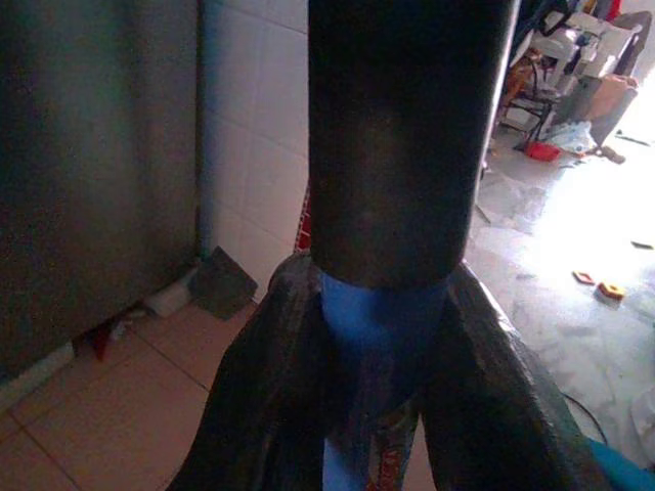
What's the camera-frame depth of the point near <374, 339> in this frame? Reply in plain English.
6.4 cm, roughly.
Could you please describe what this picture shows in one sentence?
A dark gripper with a blue object between its fingers is seen up close, with a tiled corner on the left and a bright, cluttered room with small items on its floor on the right.
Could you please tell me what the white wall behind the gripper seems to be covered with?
Glossy ceramic tiles
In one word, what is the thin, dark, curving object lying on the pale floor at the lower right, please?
Cable
